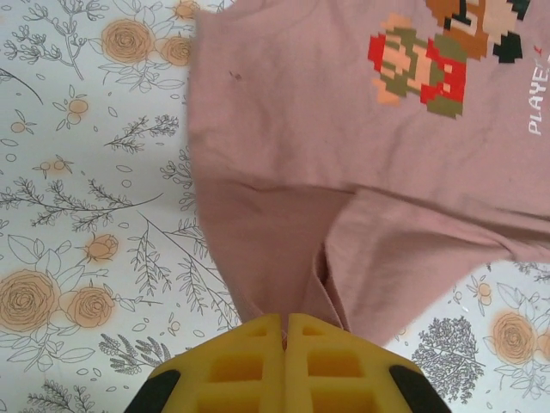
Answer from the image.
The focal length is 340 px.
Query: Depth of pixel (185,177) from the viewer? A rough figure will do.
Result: From the lens, pixel (185,177) is about 25cm away.
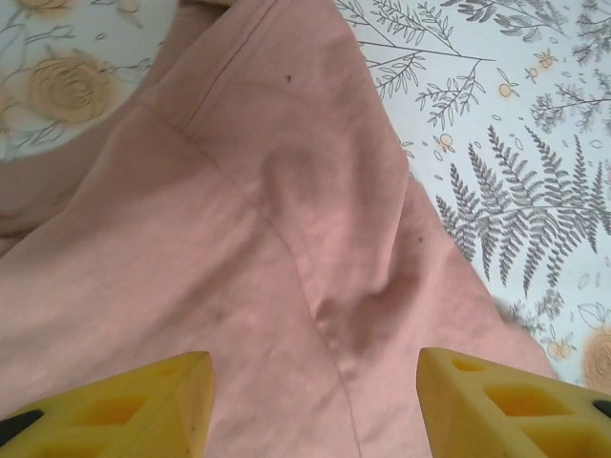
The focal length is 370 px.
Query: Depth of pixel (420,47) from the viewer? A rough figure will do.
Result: From the lens, pixel (420,47) is about 20cm away.
